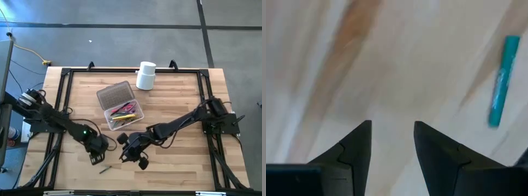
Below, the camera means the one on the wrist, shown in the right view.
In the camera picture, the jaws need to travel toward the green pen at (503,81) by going up.
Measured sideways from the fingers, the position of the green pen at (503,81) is 9 cm to the right.
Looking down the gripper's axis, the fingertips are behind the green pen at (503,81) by 4 cm.
